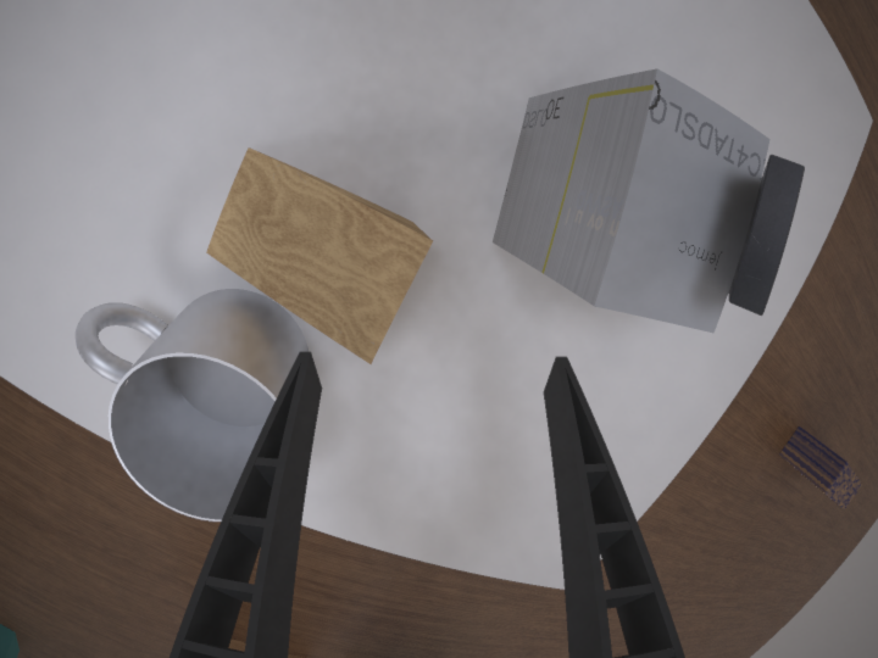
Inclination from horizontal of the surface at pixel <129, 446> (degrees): 90
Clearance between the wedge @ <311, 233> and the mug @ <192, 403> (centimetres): 0.8
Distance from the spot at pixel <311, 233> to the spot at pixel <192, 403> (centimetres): 11.4
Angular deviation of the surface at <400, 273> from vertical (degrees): 58
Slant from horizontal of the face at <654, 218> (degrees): 0
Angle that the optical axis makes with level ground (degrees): 66
